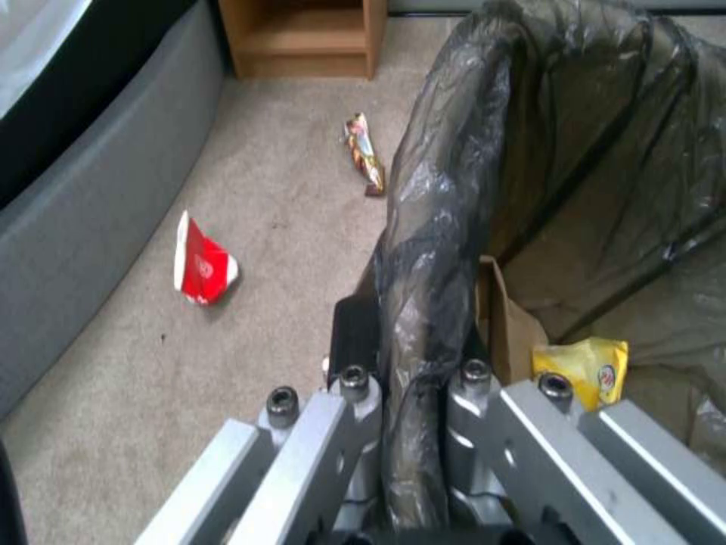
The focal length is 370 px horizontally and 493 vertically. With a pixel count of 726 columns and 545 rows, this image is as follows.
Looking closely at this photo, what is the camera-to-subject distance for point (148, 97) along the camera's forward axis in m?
0.717

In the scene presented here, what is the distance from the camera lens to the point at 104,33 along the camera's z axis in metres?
0.637

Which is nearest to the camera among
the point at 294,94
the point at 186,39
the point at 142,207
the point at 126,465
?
the point at 126,465

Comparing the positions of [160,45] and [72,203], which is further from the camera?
[160,45]

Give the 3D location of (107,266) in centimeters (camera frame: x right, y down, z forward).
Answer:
(-45.6, -1.9, 65.7)

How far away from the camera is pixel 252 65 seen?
1.052m

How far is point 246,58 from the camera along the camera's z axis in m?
1.042

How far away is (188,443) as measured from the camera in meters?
0.532

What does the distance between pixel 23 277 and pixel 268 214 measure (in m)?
0.392

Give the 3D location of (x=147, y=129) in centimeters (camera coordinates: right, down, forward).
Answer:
(-42.0, -22.1, 72.0)

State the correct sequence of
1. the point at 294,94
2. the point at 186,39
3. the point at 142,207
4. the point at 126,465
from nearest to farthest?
1. the point at 126,465
2. the point at 142,207
3. the point at 186,39
4. the point at 294,94

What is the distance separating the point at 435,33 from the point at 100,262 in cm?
98.0

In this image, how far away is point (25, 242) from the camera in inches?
20.80

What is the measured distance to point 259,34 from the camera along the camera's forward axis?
105.3 centimetres

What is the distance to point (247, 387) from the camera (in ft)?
1.898

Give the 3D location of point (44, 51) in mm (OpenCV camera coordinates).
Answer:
(-456, -246, 528)

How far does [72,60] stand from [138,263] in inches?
10.67

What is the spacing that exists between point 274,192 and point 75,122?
34.9cm

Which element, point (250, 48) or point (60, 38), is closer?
point (60, 38)

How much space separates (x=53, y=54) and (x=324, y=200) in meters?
0.460

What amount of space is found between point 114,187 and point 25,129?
0.137 m

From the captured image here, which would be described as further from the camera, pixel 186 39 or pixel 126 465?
pixel 186 39

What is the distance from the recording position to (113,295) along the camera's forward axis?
672 millimetres
